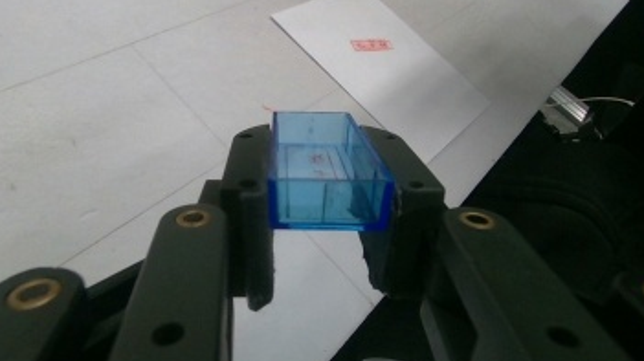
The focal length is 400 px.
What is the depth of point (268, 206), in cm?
8.8
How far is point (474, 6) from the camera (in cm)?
36.9
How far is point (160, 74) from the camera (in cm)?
22.5
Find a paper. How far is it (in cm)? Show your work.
Location: (422, 101)
Edge pixels: (316, 0), (457, 134)
Apparent size = sqrt((457 - 316)**2 + (134 - 0)**2) = 195 px
True size ~ 14.5 cm
Distance = focal length * true size / apparent size = 400 * 14.5 / 195 = 29.7 cm
